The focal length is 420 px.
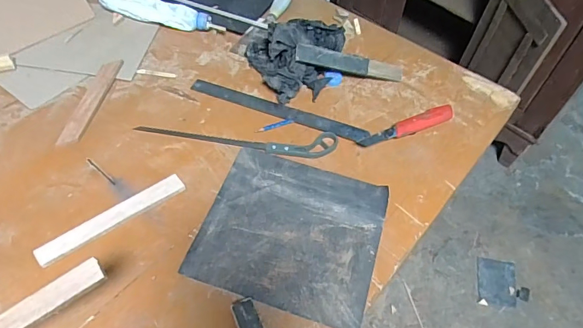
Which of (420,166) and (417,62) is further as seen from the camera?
(417,62)

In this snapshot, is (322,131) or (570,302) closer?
(322,131)

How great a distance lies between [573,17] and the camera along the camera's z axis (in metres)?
1.174

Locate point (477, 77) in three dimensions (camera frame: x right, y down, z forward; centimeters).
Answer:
(35.2, -16.4, 79.4)

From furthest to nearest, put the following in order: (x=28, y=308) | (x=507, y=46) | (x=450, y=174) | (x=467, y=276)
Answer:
(x=467, y=276), (x=507, y=46), (x=450, y=174), (x=28, y=308)

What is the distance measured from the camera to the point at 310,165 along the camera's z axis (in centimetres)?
66.6

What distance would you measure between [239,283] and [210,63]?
1.410ft

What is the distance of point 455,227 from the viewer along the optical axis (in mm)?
1515

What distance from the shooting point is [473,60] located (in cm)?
141.8

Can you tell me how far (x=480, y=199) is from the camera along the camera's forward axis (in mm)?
1612

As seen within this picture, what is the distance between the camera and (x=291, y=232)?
0.590 meters

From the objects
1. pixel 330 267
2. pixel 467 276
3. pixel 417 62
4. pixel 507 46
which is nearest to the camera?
pixel 330 267

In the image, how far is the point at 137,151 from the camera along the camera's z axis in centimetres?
65.9

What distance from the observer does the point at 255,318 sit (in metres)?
0.507

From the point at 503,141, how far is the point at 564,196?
33.3 centimetres

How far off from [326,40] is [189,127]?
286 mm

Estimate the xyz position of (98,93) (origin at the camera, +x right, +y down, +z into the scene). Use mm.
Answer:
(-333, -122, 722)

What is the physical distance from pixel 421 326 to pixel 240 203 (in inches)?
37.16

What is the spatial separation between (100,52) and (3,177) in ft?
0.950

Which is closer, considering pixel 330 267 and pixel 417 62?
pixel 330 267

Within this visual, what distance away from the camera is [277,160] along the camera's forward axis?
0.663m

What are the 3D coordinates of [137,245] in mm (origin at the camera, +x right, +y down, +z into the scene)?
(-208, 110, 567)

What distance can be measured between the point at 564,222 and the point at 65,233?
5.366 ft
